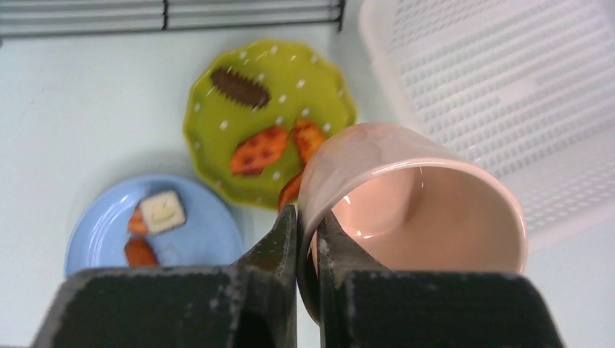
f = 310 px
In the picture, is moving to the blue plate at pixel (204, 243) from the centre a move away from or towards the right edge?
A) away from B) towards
A
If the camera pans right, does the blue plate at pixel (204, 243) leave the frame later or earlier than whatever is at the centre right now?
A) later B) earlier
B
